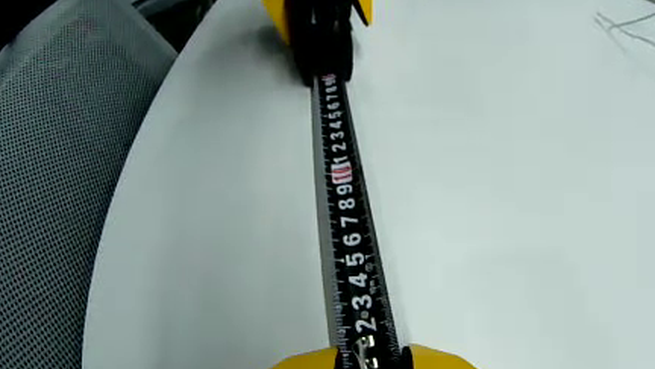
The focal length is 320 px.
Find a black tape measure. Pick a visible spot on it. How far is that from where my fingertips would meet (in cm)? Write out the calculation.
Where the fingertips would meet: at (382, 336), depth ≈ 12.5 cm
Black tape measure: at (367, 342), depth ≈ 11.8 cm
Forward = object depth - fingertip depth = 11.8 - 12.5 = -0.7 cm
Right of the fingertips ≈ -0.6 cm
Down from the fingertips ≈ -0.1 cm
Total distance = sqrt(forward^2 + right^2 + down^2) = sqrt((-0.7)^2 + (-0.6)^2 + (-0.1)^2) = 0.9 cm
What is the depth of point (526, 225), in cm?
15.8
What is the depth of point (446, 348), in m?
0.124
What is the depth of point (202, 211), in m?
0.169
